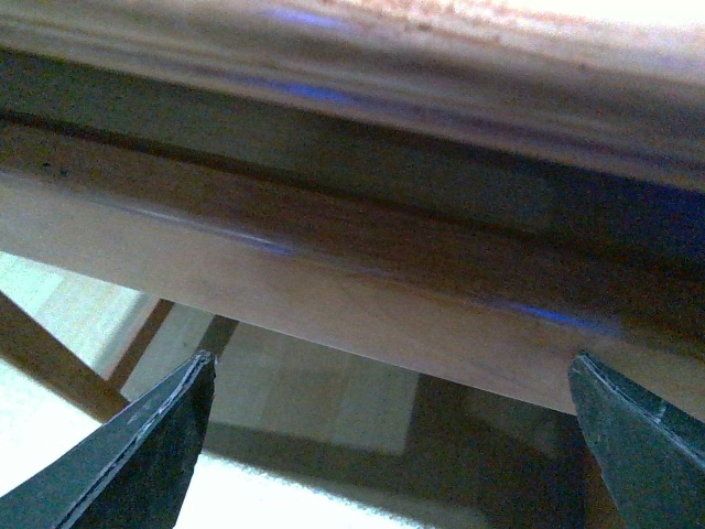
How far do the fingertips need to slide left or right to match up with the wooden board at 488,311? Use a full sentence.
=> Measured left/right from the fingertips, the wooden board at 488,311 sits 22 millimeters to the right.
